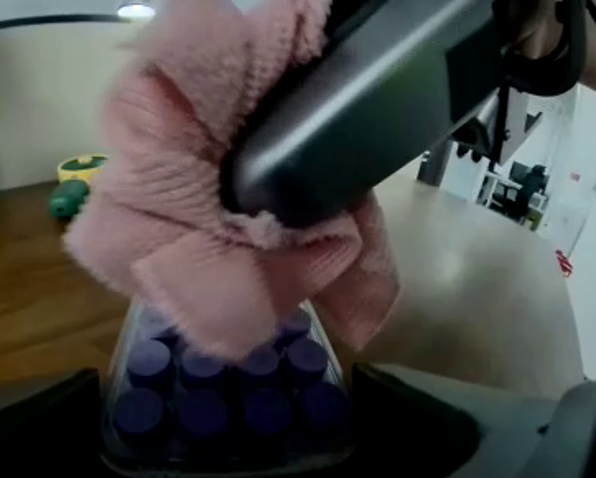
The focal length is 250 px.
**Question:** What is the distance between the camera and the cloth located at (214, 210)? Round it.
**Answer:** 6 centimetres

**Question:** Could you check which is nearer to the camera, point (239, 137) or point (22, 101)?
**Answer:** point (239, 137)

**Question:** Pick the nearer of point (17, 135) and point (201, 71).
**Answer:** point (201, 71)

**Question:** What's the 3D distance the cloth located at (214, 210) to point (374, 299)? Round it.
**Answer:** 6 centimetres

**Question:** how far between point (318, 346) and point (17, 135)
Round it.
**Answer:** 47 centimetres

